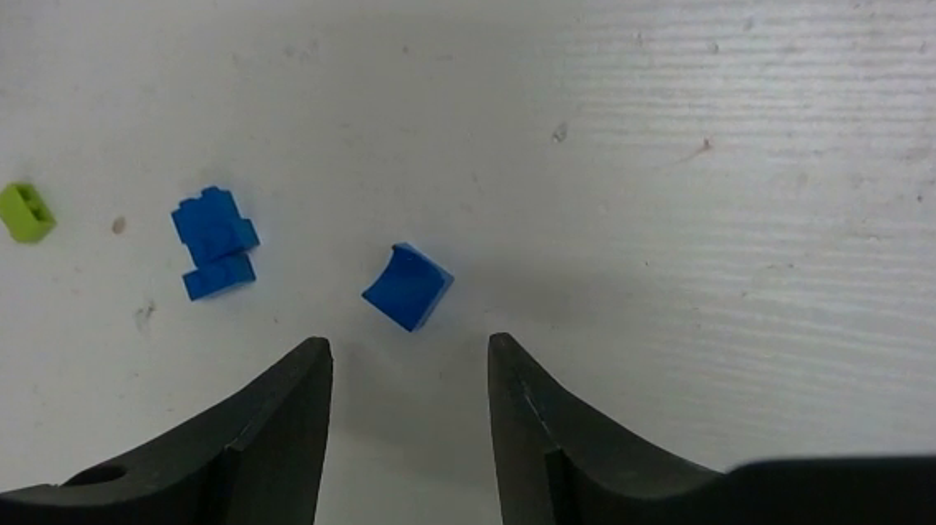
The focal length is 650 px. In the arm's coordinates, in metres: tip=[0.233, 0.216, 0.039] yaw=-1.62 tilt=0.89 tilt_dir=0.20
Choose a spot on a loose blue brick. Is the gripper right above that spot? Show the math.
Loose blue brick: at (407, 287)
Spot straight below the gripper: (433, 338)
Offset right in the picture ≈ -0.006 m
Offset up in the picture ≈ 0.014 m
Picture right, in the arm's axes = (cos(yaw), sin(yaw)) = (cos(-1.62), sin(-1.62)) = (-0.049, -0.999)
Picture up, in the arm's axes = (-sin(yaw), cos(yaw)) = (0.999, -0.049)
Move = offset right × picture right + offset up × picture up = -0.006 × (-0.049, -0.999) + 0.014 × (0.999, -0.049) = (0.014, 0.005) m
Target = tip + move = (0.233, 0.216) + (0.014, 0.005) = (0.247, 0.221) m
Length of the move = √(0.014² + 0.005²) = 0.015 m
Lined up (within 0.02 m)? 0.015 < 0.02, so yes
